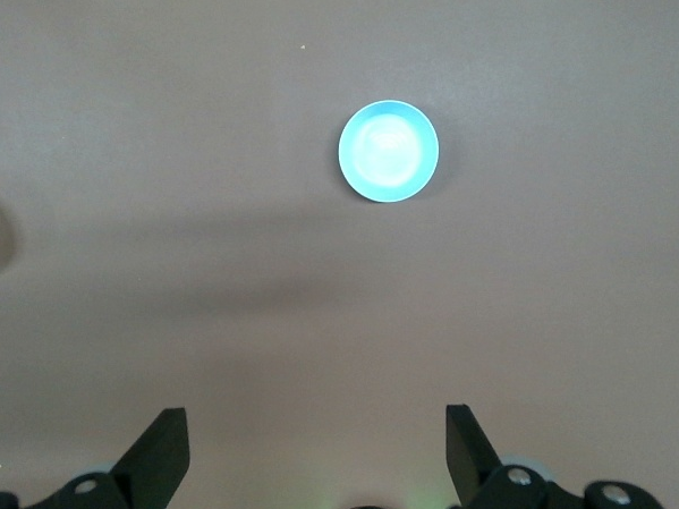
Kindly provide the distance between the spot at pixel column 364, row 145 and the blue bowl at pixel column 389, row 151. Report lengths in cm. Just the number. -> 3.3
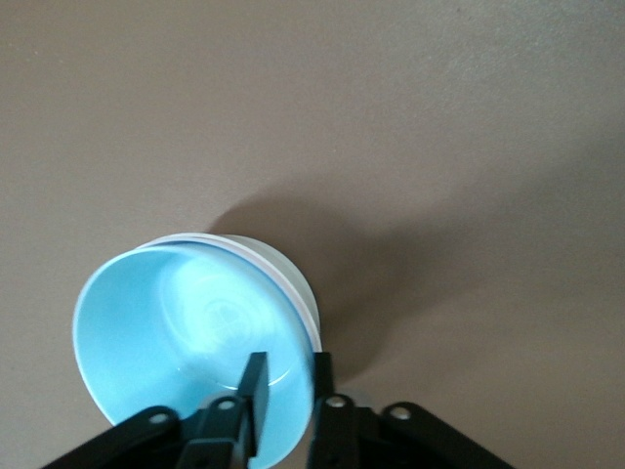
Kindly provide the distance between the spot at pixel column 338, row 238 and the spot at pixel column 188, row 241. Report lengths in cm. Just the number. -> 7.6
